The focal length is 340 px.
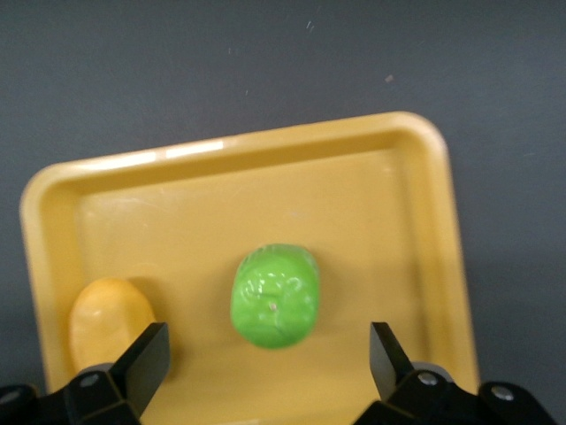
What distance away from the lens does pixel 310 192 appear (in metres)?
0.282

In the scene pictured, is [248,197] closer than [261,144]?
No

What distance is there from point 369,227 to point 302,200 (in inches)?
2.33

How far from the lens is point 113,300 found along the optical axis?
0.804 ft

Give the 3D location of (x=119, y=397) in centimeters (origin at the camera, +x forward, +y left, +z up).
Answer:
(9.3, 4.6, -5.0)

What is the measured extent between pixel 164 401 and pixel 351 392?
0.157m

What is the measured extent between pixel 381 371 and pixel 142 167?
21.6cm

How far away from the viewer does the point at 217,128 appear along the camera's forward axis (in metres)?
0.283

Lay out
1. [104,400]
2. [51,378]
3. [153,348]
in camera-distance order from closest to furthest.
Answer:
[104,400]
[153,348]
[51,378]

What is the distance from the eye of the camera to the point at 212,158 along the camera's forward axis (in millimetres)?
259

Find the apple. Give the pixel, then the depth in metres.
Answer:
[275, 295], 0.211 metres

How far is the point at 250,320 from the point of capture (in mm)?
212

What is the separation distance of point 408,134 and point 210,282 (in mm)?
197

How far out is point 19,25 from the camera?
0.930 ft

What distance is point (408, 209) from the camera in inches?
11.08

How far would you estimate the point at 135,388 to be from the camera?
0.389 ft

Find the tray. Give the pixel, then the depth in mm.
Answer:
(371, 204), 282 mm

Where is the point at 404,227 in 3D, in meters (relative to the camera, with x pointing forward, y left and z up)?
(0.282, -0.098, -0.012)

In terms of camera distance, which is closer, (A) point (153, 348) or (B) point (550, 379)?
(A) point (153, 348)
